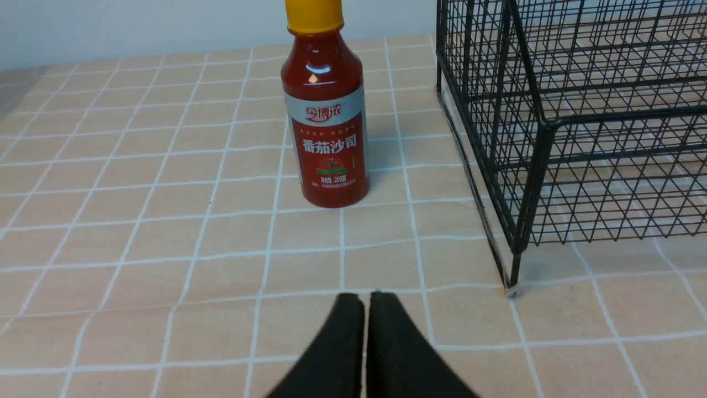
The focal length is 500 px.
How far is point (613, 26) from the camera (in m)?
0.533
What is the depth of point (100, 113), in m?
0.475
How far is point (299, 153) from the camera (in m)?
0.328
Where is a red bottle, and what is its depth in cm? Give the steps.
Pixel: (322, 69)
Edges: (286, 105), (363, 100)
Size in the image = √((363 - 286)² + (105 - 100)²) = 77 px
Actual size ≈ 4.7 cm
Depth = focal length × actual size / size in the image = 500 × 4.7 / 77 = 30.5 cm
